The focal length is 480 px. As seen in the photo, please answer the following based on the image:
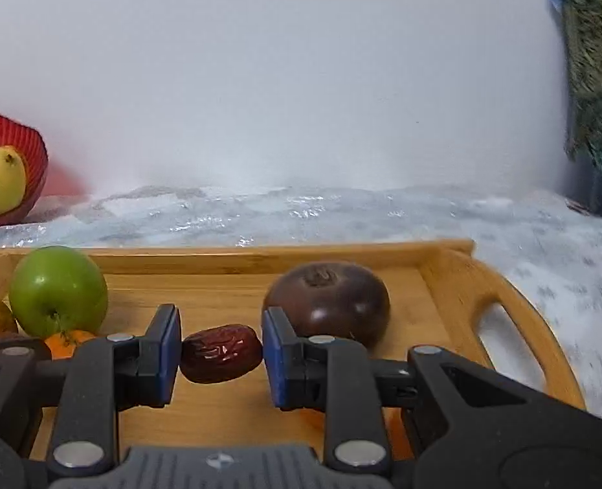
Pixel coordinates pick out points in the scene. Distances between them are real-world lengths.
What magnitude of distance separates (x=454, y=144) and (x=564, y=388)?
0.513 meters

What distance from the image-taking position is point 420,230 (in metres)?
0.451

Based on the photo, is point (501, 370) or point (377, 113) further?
point (377, 113)

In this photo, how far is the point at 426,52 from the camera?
1.940 ft

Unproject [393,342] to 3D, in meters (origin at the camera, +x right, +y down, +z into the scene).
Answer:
(0.054, 0.056, 0.271)

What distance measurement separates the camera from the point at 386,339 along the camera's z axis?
274 millimetres

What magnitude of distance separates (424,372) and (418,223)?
0.389m

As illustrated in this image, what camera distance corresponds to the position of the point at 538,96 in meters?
0.623

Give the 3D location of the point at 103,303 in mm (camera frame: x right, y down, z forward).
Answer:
(-110, 35, 257)

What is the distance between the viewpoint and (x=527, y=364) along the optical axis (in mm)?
236

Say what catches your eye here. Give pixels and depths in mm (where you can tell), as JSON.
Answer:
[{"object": "small mandarin", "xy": [62, 344]}, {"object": "dark brown round fruit", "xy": [327, 302], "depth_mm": 232}, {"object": "tray", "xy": [505, 305], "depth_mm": 252}]

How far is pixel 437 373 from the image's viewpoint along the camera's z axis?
0.088m

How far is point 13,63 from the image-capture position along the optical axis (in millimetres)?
553

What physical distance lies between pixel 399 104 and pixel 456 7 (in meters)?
0.158

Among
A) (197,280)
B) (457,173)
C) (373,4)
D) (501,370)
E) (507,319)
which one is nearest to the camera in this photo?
(501,370)

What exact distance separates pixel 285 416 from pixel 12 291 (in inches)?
6.52

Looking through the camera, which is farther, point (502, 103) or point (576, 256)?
point (502, 103)

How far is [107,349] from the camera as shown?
0.089 m
